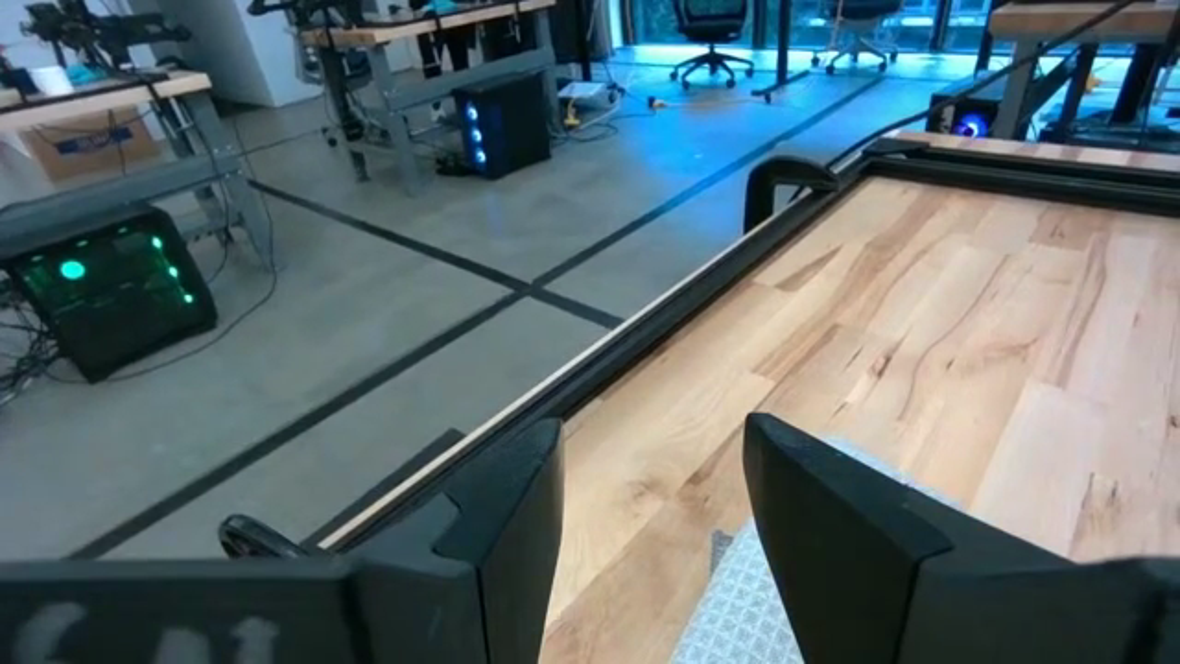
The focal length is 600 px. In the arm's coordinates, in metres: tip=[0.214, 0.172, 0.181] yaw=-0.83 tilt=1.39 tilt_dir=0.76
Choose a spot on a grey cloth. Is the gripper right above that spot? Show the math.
Grey cloth: at (740, 633)
Going straight down, the gripper lands: below the image
Offset right in the image ~ 0.033 m
Offset up in the image ~ 0.062 m
Image right, in the arm's axes = (cos(yaw), sin(yaw)) = (cos(-0.83), sin(-0.83)) = (0.675, -0.738)
Image up, in the arm's axes = (-sin(yaw), cos(yaw)) = (0.738, 0.675)
Move = offset right * image right + offset up * image up = 0.033 * (0.675, -0.738) + 0.062 * (0.738, 0.675) = (0.068, 0.017) m
Goal = tip + move = (0.214, 0.172) + (0.068, 0.017) = (0.282, 0.189) m
Distance to move = sqrt(0.068**2 + 0.017**2) = 0.070 m
Lined up (within 0.02 m)? 0.070 >= 0.02, so no
